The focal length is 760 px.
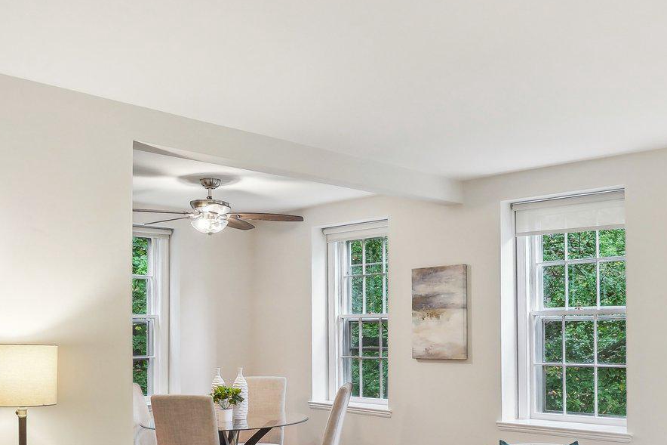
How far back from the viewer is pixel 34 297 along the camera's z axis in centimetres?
324

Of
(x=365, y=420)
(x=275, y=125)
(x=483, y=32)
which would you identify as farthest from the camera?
(x=365, y=420)

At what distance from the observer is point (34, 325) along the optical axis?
3.22 m

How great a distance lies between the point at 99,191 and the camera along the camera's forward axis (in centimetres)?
349

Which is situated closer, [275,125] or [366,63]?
[366,63]

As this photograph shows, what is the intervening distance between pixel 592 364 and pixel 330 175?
2145 millimetres

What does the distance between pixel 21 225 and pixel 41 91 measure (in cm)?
57

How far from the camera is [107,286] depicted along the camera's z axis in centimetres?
347

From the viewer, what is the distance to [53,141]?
337cm

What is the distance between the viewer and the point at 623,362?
15.6 feet

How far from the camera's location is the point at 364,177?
4.83 meters

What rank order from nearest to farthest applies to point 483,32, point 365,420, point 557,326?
point 483,32, point 557,326, point 365,420

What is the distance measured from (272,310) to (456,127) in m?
3.50

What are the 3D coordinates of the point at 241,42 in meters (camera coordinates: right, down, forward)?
(-0.33, -0.64, 2.93)

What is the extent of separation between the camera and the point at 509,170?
17.1 feet

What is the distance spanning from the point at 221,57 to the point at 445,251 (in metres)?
3.05

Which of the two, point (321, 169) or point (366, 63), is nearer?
point (366, 63)

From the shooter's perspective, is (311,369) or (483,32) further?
(311,369)

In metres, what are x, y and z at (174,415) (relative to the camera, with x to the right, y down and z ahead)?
(-0.98, 1.20, 4.64)

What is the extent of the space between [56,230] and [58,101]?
55 centimetres

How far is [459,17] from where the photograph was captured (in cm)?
269

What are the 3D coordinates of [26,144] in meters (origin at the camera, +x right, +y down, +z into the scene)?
(-1.27, -0.30, 3.30)

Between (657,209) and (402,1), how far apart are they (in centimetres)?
267
